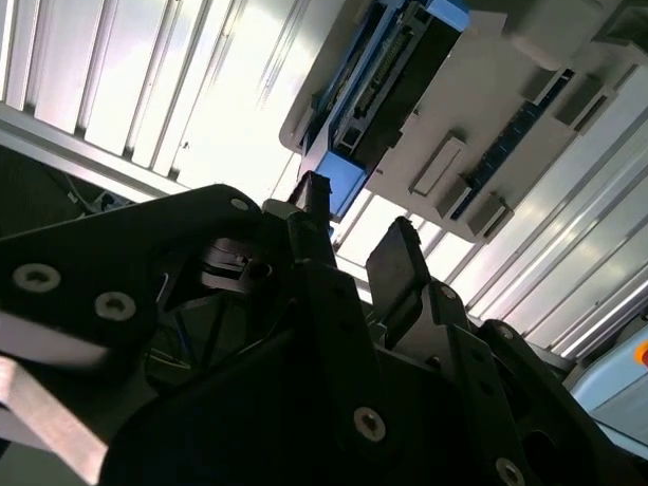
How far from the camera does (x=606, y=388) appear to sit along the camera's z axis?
442 millimetres

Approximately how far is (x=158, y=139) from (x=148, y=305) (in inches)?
12.19

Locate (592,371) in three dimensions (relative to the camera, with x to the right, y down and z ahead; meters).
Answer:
(0.283, 0.135, 0.434)

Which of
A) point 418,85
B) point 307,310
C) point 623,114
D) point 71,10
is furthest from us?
point 623,114

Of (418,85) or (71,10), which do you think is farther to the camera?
(71,10)

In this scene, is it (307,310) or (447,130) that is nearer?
(307,310)

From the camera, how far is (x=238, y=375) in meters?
0.073

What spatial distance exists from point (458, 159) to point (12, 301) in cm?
32.2

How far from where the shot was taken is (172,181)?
365mm

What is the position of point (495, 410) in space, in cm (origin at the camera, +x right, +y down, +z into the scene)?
(3.4, 3.3, 8.2)

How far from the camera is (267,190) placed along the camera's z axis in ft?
1.213

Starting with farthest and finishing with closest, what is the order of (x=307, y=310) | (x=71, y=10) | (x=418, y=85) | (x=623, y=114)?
(x=623, y=114) → (x=71, y=10) → (x=418, y=85) → (x=307, y=310)

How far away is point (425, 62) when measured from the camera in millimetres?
169

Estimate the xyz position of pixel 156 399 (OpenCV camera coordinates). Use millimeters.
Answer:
(-26, 24, 64)

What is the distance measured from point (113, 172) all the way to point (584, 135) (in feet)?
1.307

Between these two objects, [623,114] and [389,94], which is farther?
[623,114]

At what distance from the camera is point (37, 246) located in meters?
0.073

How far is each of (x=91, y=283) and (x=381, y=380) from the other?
5.3 cm

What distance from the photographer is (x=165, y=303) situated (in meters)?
0.097

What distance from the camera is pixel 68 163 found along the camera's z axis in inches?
13.86

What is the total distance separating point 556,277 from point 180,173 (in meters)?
0.374

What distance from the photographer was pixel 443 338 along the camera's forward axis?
102 millimetres

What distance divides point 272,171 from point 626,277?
1.206ft
